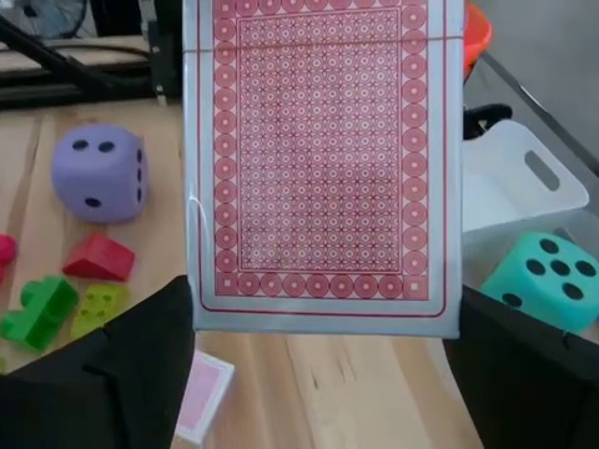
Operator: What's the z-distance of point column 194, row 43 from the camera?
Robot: 0.101 m
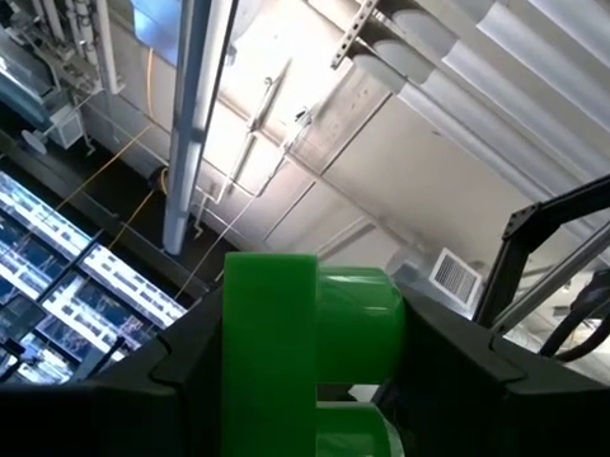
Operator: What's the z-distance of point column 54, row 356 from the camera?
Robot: 3.749 m
